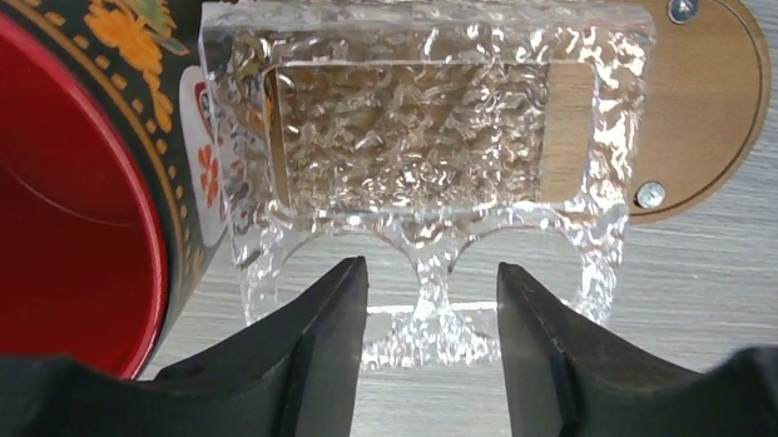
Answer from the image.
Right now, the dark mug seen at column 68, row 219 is 13.6 cm from the gripper tips.
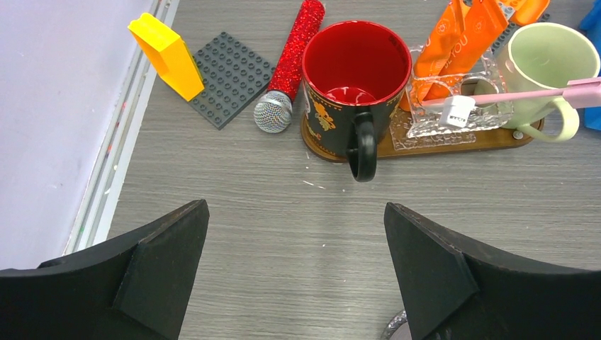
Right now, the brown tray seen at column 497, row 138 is 33.8 cm from the gripper tips.
